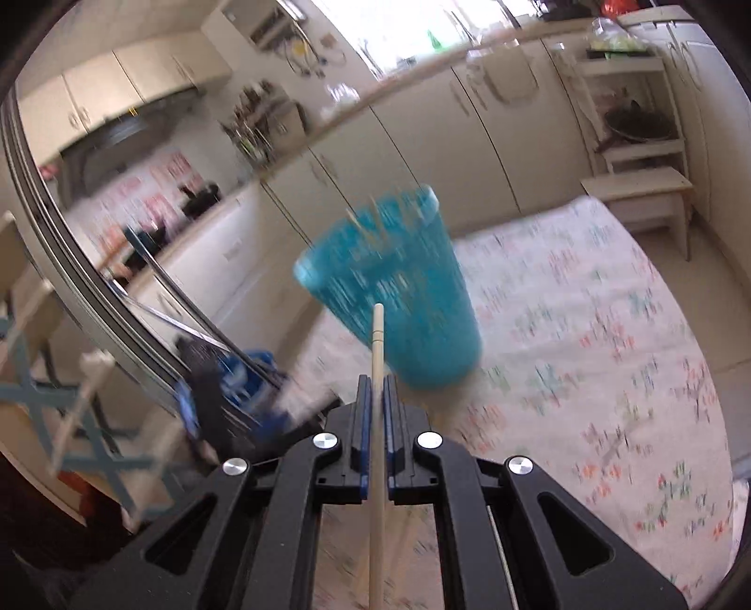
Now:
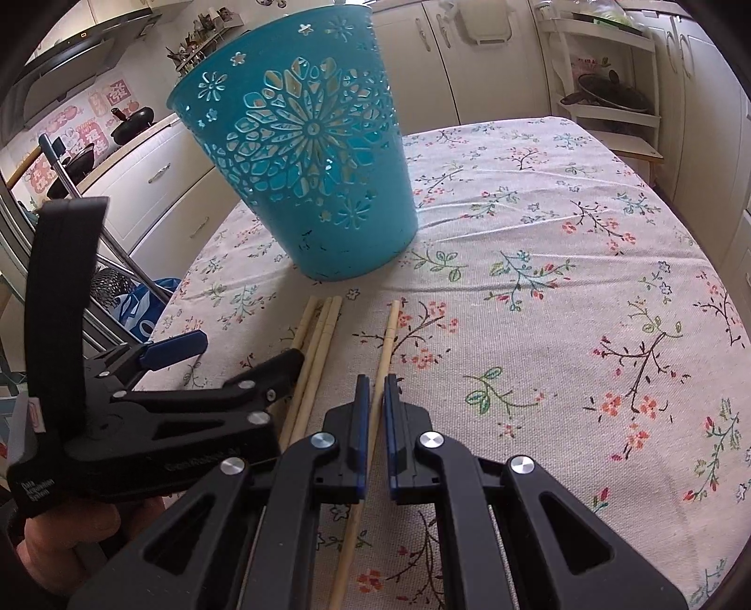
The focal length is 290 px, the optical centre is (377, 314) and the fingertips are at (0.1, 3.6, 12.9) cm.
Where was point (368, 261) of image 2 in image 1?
[446, 377]
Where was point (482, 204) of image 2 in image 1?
[525, 320]
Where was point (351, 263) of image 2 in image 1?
[435, 380]
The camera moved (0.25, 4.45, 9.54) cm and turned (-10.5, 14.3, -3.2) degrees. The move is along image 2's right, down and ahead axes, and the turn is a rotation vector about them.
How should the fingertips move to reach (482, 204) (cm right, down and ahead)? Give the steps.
In image 1: (525, 320)
Lens distortion: too large to triangulate
Estimated depth ~ 19.5 cm
Right of the camera ~ 7.9 cm
Down from the camera ~ -8.2 cm
Offset = (right, down, depth) - fingertips = (7.9, -8.2, 19.5) - (0.1, 3.6, 12.9) = (7.8, -11.8, 6.6) cm
Between the fingers? no
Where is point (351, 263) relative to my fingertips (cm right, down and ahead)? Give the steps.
In image 1: (435, 380)
Lens distortion: small
Corrected for the turn = (435, 380) rotated by (10.5, -14.3, 3.2) degrees = (359, 326)
Shift in y = 326 - 263 = 63 px
Pixels from centre = 326 - 314 = 12 px
Depth = (focal length * move down - pixels from centre * move ahead) / shift = (290 * 4.45 - 12 * 9.54) / 63 = (1290.5 - 114.48) / 63 = 1176.02 / 63 = 18.7 cm
Right of the camera = (x - centre x) * depth / focal length = (351 - 377) * 18.7 / 290 = -1.7 cm
Down from the camera = (y - centre y) * depth / focal length = (263 - 314) * 18.7 / 290 = -3.3 cm
Offset = (right, down, depth) - fingertips = (-1.7, -3.3, 18.7) - (0.1, 3.6, 12.9) = (-1.8, -6.9, 5.8) cm
Between the fingers? no
